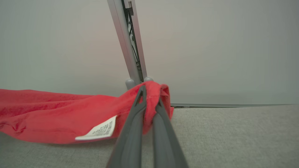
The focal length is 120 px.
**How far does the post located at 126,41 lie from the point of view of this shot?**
37.7 cm.

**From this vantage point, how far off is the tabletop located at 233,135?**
16.2 cm.

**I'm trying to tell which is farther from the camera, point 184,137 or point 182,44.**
Point 182,44.

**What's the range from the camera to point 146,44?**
37.5 cm.

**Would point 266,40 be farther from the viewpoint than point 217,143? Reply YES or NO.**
YES.

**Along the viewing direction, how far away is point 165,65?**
41.2 cm.

